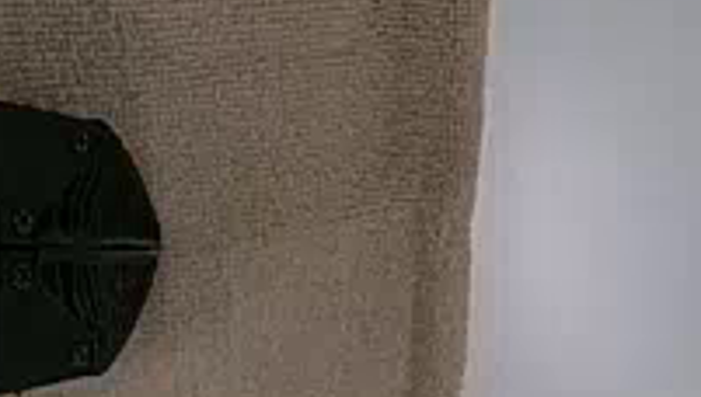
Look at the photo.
[request] Can you see whether the surface at (357, 67) or the surface at (95, 349) is farther from the camera?
[reply] The surface at (357, 67)
[request] Let me know the depth of the towel seen at (280, 266).
[reply] 9 in
[request] Please tell me whether the surface at (566, 343) or the surface at (402, 329) is farther from the camera.
[reply] The surface at (566, 343)
[request] Which object lies further away from the lens, the surface at (521, 36) or the surface at (667, 193)?
[reply] The surface at (667, 193)
